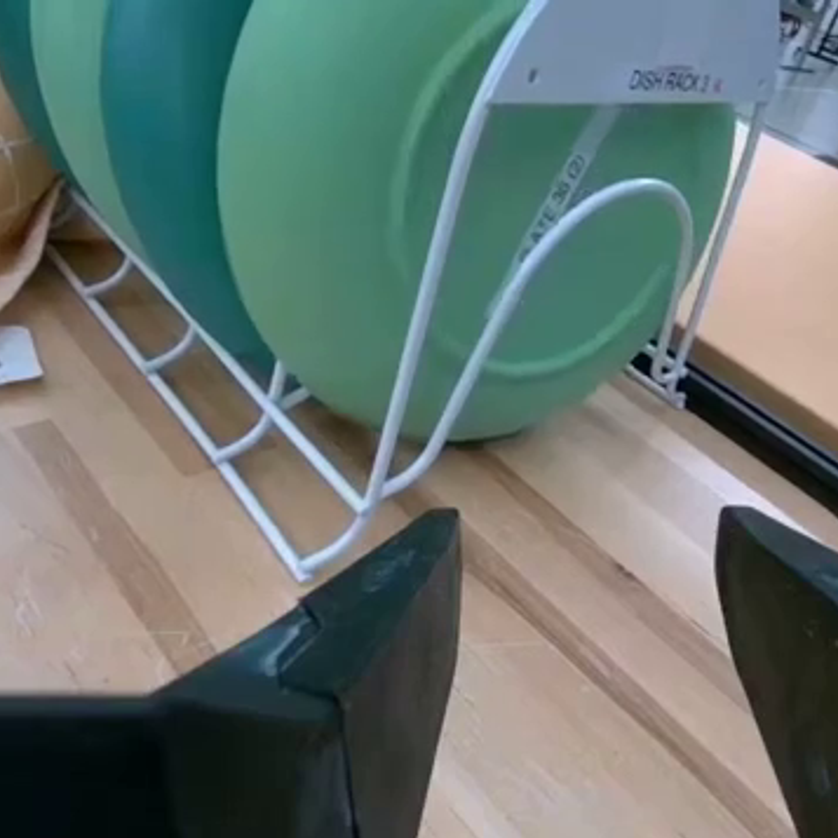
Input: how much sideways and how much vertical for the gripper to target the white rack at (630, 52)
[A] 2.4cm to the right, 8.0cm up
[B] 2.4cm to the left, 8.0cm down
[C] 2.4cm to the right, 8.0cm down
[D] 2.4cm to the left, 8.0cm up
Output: A
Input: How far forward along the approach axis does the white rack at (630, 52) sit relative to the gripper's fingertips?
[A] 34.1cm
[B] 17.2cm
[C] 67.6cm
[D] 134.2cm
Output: B
